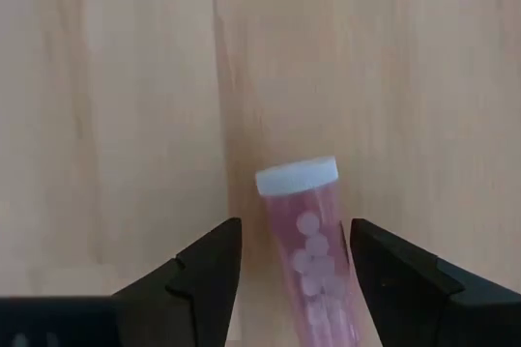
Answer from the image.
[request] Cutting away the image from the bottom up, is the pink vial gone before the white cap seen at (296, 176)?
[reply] yes
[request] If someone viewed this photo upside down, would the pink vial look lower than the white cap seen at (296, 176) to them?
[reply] no
